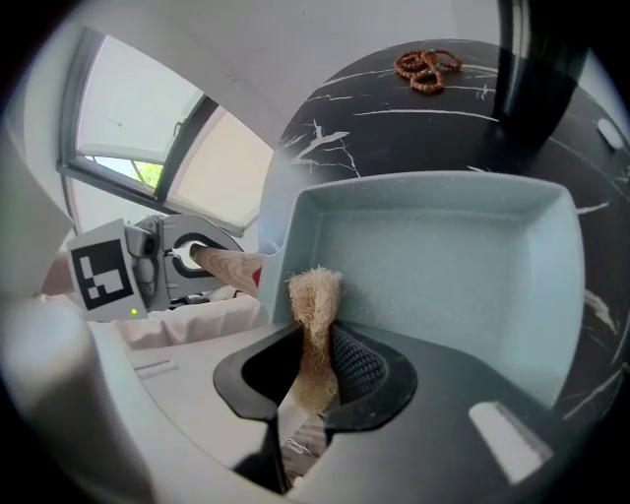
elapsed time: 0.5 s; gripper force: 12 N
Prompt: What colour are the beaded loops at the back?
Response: The beaded loops are reddish brown.

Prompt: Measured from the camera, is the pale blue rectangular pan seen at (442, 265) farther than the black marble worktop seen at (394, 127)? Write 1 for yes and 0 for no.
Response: 0

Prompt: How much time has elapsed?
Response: The elapsed time is 0.5 s.

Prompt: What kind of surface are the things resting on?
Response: They are on a black surface with white marble-like veins.

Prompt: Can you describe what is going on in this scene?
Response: A gripper in the foreground has a tan, fibrous object between its jaws, next to a pale rectangular container. Another gripper device with a black and white square marker is on the left, near a wooden handle. Some beaded loops lie further back, and there are windows on the left.

